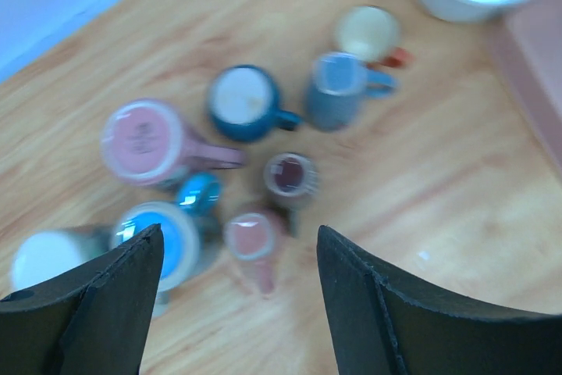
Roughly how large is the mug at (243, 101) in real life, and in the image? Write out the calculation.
Actual size: about 8.2 cm
Edge pixels: (222, 72), (266, 134)
Size in pixels = sqrt((266 - 222)^2 + (134 - 72)^2) = 76 px
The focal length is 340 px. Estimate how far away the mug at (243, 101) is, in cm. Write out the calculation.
Distance = focal length * actual size / size in pixels = 340 * 8.2 / 76 = 36.7 cm
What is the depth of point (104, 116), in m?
0.456
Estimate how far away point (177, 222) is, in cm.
30.7
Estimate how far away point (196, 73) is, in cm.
44.1
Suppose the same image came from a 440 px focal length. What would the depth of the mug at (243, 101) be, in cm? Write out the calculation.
Distance = focal length * actual size / size in pixels = 440 * 8.2 / 76 = 47.5 cm
